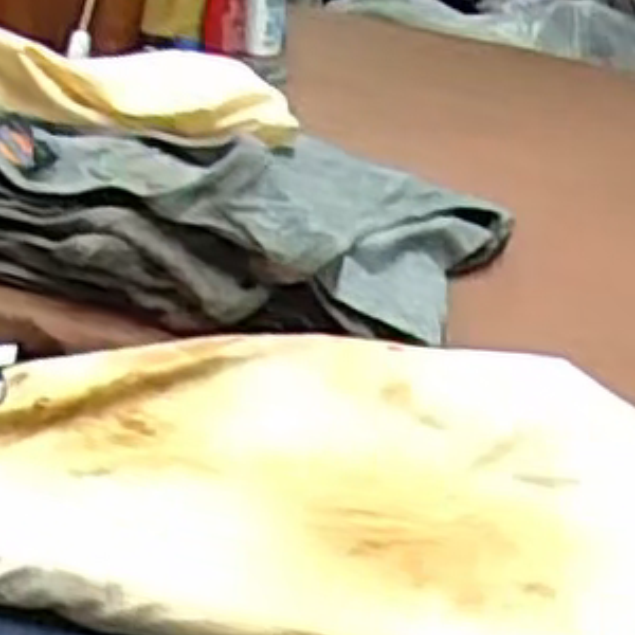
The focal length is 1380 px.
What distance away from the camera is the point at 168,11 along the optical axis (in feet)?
5.410

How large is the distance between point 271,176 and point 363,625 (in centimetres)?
31.1

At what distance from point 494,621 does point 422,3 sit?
60.26 inches

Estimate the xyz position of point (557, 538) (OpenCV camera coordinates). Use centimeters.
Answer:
(11.6, 10.7, 66.5)

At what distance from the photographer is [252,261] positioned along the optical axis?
30.88 inches

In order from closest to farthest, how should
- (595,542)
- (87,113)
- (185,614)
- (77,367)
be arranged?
(185,614), (595,542), (77,367), (87,113)

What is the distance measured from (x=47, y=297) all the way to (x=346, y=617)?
13.12 inches

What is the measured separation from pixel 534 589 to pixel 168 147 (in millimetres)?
398

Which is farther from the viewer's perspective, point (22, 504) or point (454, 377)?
point (454, 377)

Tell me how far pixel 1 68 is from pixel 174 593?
46.5 centimetres

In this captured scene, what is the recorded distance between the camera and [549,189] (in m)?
1.407

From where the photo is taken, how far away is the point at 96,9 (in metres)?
1.599

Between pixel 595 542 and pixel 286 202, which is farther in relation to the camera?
pixel 286 202

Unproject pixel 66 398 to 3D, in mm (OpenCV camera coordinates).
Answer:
(-129, 42, 709)

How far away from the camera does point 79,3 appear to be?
1536 mm

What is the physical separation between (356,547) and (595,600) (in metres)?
0.109

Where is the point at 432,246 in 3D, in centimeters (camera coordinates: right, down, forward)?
(7.9, -4.8, 94.8)

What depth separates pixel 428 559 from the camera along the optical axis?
0.621 m

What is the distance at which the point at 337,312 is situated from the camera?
0.806m

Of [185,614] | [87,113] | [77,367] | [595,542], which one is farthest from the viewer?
[87,113]

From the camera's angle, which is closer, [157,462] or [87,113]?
[157,462]

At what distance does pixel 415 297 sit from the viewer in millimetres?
861

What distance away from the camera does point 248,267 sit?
78.7 centimetres
